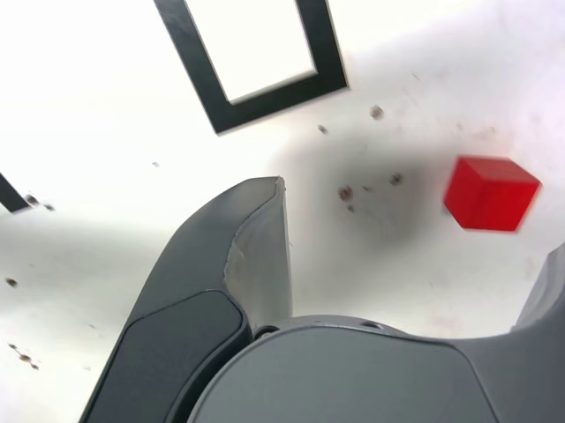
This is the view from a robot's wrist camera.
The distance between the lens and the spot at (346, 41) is 0.213 metres.
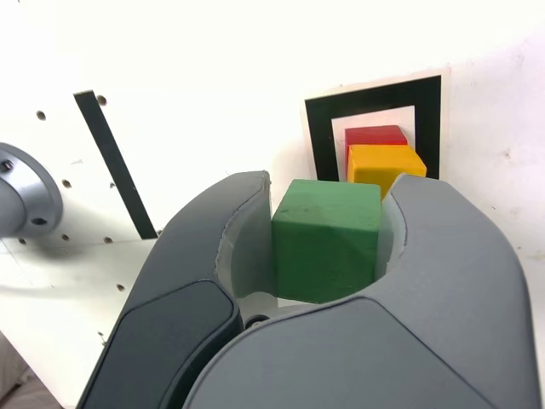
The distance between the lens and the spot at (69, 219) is 0.346 metres.
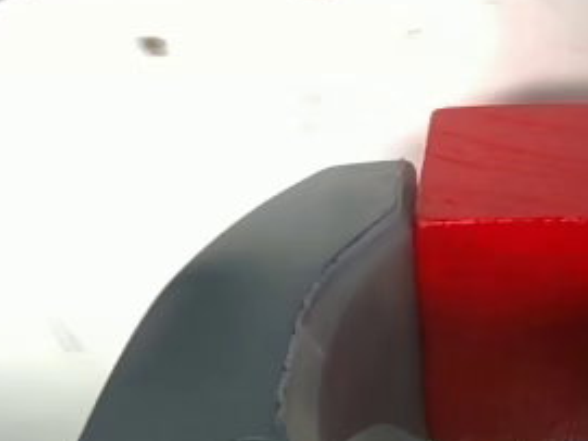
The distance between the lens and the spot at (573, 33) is 0.162 metres.
